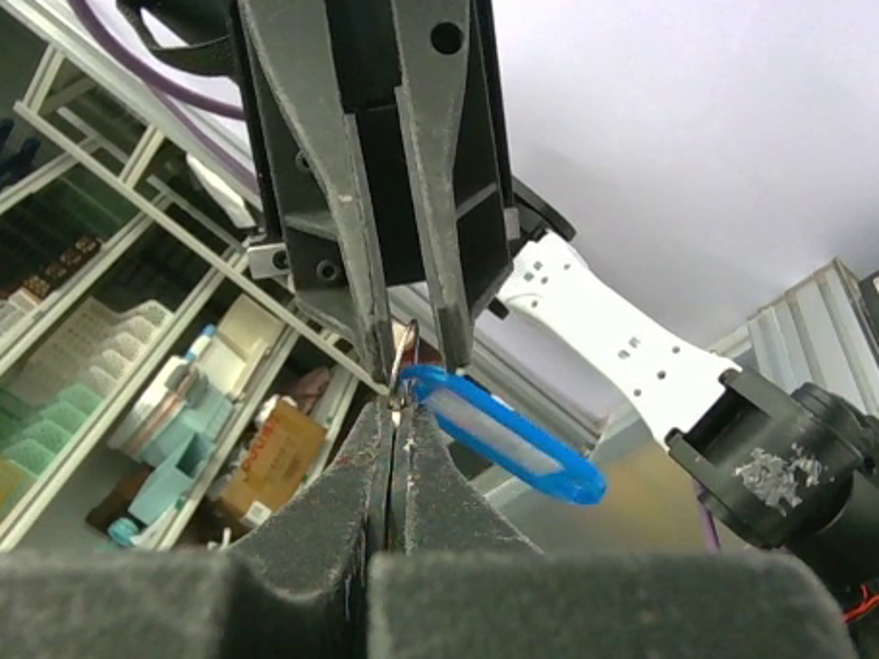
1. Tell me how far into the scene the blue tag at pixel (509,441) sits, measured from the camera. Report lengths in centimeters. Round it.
16
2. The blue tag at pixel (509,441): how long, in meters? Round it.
0.05
